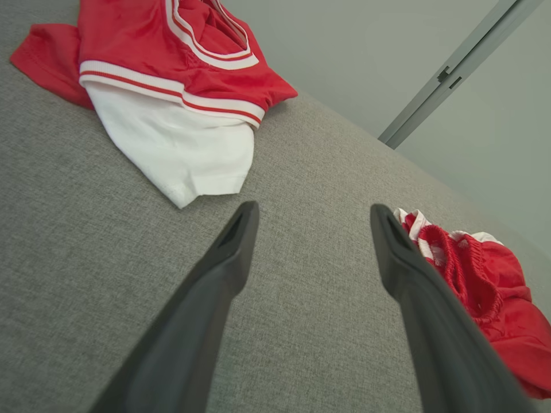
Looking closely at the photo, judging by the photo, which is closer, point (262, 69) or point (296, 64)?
point (262, 69)

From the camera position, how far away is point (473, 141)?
67.2cm

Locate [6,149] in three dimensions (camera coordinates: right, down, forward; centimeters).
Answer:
(-14.0, -3.0, 15.3)

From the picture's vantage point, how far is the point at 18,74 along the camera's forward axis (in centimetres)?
18.3

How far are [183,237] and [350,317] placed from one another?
4.77 inches

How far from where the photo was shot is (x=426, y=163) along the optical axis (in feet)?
2.455

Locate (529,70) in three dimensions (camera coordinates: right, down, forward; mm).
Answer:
(556, -300, 532)

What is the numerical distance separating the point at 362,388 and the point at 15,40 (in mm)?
328

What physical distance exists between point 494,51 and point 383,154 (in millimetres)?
431

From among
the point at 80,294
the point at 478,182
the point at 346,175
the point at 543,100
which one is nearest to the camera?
the point at 80,294

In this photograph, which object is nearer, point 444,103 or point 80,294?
point 80,294

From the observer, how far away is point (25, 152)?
0.515 feet

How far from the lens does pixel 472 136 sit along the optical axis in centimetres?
66.5

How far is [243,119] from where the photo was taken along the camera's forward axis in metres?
0.229

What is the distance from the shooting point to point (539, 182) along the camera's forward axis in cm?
69.7

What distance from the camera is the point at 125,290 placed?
14.4cm

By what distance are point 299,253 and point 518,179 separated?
0.841 meters

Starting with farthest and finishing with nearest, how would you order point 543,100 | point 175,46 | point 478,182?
point 478,182 → point 543,100 → point 175,46

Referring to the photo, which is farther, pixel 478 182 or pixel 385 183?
pixel 478 182

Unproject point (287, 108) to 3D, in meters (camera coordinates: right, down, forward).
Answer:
(0.014, -0.111, 0.316)

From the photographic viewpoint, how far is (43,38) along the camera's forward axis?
0.642 ft

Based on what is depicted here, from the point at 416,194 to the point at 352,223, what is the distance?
152 mm

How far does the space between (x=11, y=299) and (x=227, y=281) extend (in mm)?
107
